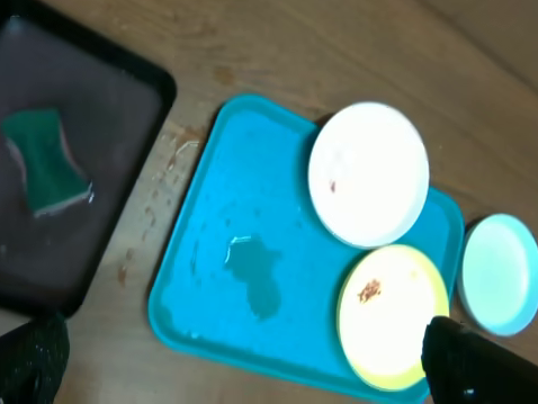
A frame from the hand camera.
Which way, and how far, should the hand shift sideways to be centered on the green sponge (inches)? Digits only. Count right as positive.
-6.9
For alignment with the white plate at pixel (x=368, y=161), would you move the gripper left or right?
right
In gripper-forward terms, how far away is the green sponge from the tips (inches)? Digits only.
9.4
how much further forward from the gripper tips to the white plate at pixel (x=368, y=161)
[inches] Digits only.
15.5
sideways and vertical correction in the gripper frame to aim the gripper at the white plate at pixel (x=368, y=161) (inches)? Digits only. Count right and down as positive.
6.5, 3.7
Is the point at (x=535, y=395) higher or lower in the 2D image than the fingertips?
lower
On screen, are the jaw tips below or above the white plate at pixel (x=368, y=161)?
below
